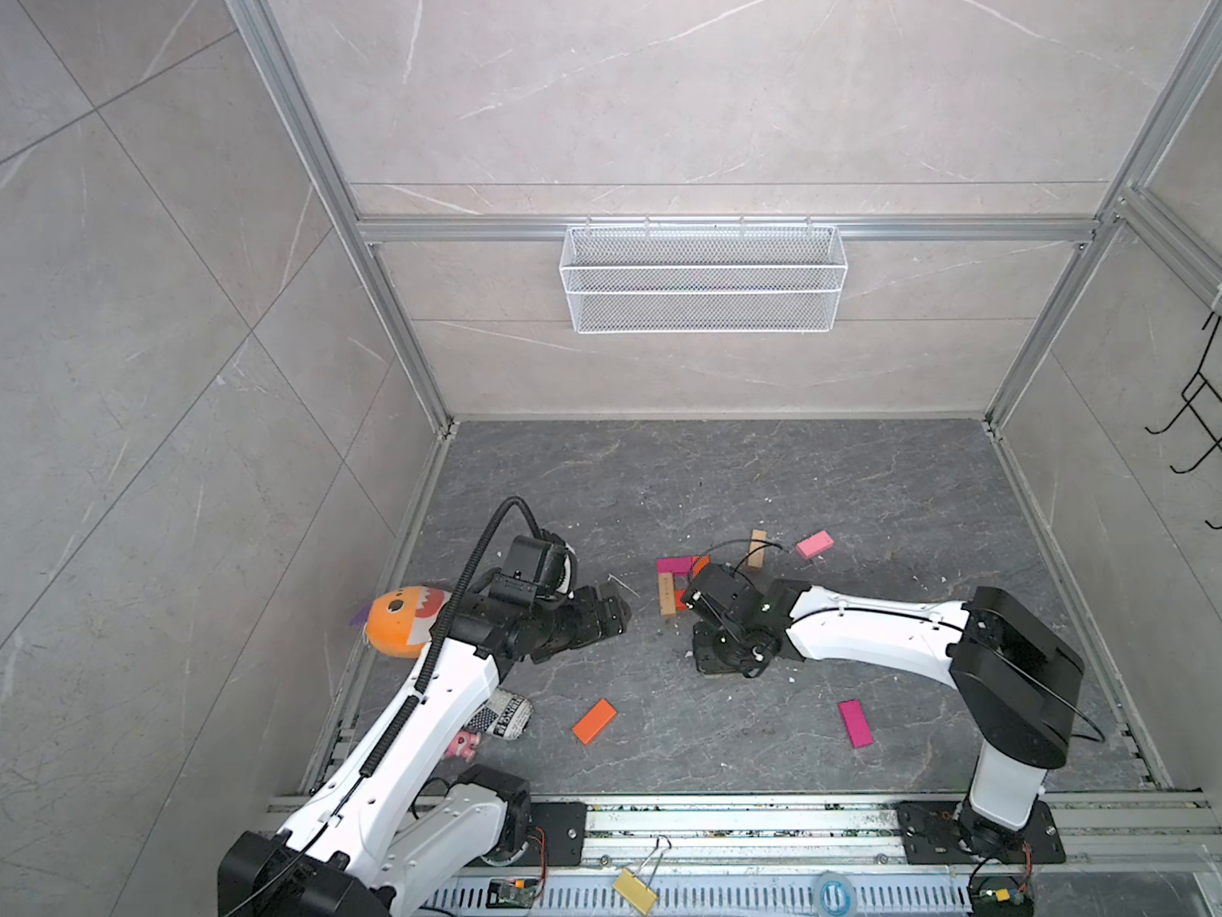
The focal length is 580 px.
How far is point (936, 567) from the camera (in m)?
1.01
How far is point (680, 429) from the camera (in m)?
1.22
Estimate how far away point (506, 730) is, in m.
0.81
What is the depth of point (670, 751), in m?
0.82
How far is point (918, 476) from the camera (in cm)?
113.8
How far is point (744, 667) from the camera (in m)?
0.75
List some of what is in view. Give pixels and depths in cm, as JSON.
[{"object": "orange block", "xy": [602, 712], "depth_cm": 84.0}, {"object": "magenta block", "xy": [860, 735], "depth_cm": 83.0}]
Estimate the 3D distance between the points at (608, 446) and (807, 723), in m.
0.64
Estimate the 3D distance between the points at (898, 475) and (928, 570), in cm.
21.0
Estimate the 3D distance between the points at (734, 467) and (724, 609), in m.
0.49
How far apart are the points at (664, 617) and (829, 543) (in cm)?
31.8
